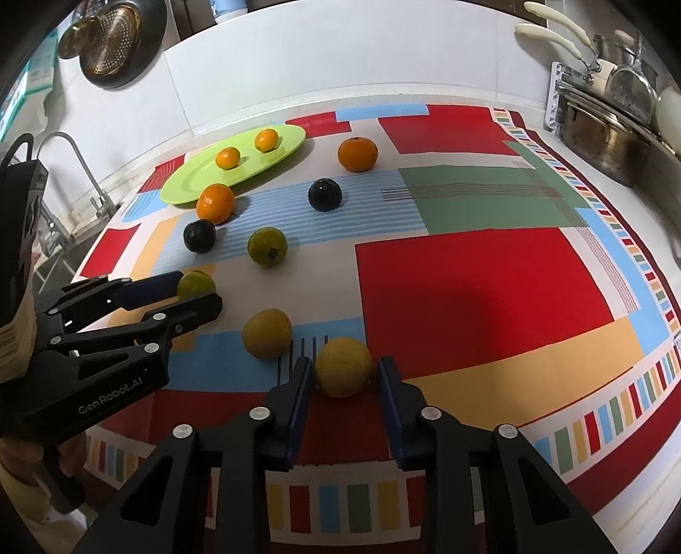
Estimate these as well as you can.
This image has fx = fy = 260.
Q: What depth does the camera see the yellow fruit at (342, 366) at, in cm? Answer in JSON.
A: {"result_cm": 10.5}
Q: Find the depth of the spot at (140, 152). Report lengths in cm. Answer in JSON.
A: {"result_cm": 37.0}
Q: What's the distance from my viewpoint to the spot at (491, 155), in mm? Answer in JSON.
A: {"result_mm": 259}
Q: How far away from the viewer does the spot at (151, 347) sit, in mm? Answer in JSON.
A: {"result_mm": 88}
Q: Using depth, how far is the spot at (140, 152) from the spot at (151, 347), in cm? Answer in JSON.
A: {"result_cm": 55.5}
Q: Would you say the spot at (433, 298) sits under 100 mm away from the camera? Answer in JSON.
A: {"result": false}
